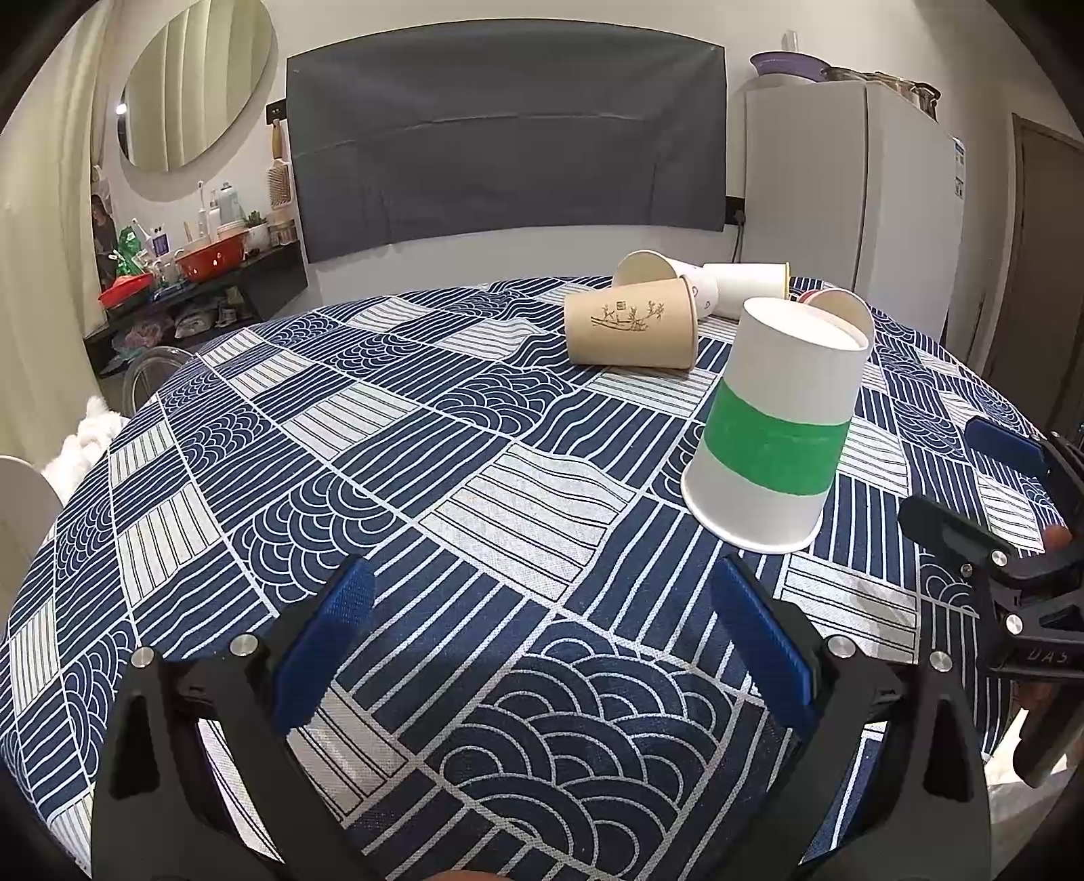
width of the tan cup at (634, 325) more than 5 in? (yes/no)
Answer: No.
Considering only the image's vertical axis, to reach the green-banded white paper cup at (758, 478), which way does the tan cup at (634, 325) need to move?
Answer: down
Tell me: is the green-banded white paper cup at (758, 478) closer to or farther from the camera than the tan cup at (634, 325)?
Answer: closer
